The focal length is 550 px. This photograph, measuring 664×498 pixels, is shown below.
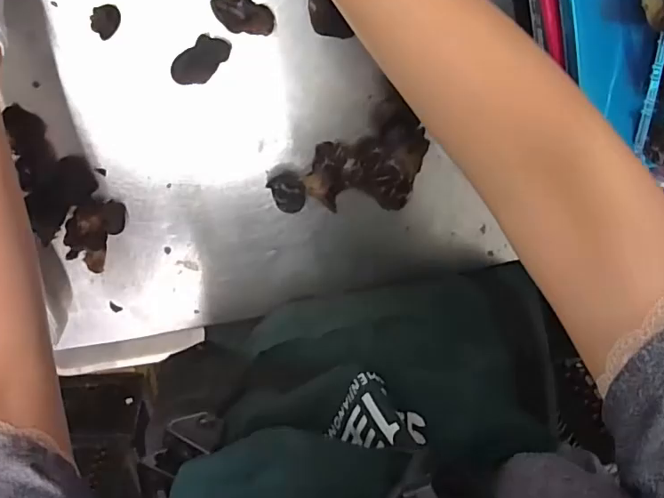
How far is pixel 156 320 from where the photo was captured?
46.9 cm

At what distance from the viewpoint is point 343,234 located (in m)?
0.457

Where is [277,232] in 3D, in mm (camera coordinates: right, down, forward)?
(-45, -13, 446)

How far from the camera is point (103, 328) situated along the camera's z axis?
1.534ft

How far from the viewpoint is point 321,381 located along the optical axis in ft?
1.243

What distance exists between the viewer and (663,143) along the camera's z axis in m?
0.330

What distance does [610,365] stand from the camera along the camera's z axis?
201 mm

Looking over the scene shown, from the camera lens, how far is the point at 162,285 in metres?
0.454

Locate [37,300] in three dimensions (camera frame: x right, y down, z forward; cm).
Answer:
(-17.0, 3.1, 28.3)

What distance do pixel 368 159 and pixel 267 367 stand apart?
6.96 inches

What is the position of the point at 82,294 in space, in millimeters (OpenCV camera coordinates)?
(-218, 41, 445)

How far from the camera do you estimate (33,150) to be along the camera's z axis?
38.2cm

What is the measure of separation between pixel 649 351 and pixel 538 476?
0.087m

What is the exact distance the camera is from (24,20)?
0.338m

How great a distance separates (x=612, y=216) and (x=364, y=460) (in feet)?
0.512
